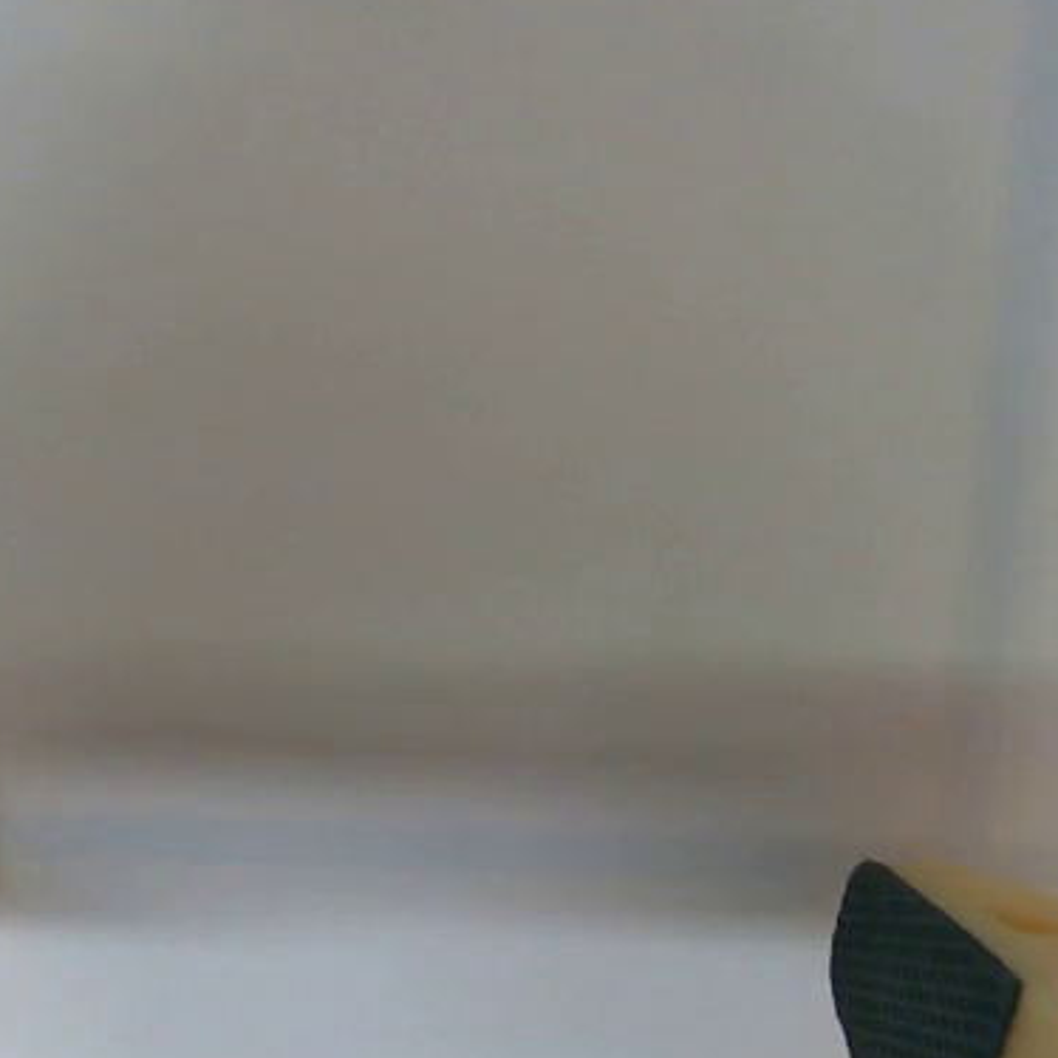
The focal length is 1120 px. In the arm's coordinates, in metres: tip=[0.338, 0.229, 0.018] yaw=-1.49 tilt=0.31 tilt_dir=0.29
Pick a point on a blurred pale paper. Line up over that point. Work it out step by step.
Blurred pale paper: pixel (405, 1045)
Where the gripper would land: (408, 875)
Error right in the picture ≈ 0.000 m
Error up in the picture ≈ -0.018 m
Picture right, in the arm's axes = (cos(yaw), sin(yaw)) = (cos(-1.49), sin(-1.49)) = (0.081, -0.997)
Picture up, in the arm's axes = (-sin(yaw), cos(yaw)) = (0.997, 0.081)
Move = error right * picture right + error up * picture up = 0.000 * (0.081, -0.997) + (-0.018) * (0.997, 0.081) = (-0.018, -0.001) m
Target = tip + move = (0.338, 0.229) + (-0.018, -0.001) = (0.320, 0.228) m
Length of the move = sqrt((-0.018)^2 + (-0.001)^2) = 0.018 m
Lined up before moving (within 0.02 m)? 0.018 < 0.02, so yes
